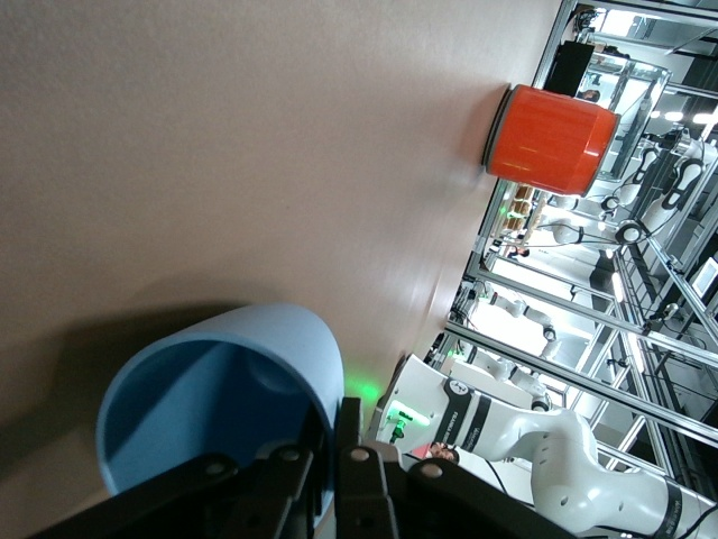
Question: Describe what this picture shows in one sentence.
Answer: A wrist camera's sideways view shows a black gripper by a blue cup on a plain tabletop, with an orange-red cup farther off and white robot arms and metal frames in the background.

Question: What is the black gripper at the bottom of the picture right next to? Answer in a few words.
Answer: A light blue cup

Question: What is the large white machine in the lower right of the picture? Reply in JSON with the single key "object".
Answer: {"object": "robot arm"}

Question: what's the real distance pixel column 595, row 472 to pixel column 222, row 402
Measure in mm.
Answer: 722

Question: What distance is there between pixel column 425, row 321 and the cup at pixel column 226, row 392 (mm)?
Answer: 791

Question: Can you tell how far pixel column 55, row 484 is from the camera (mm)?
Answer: 148

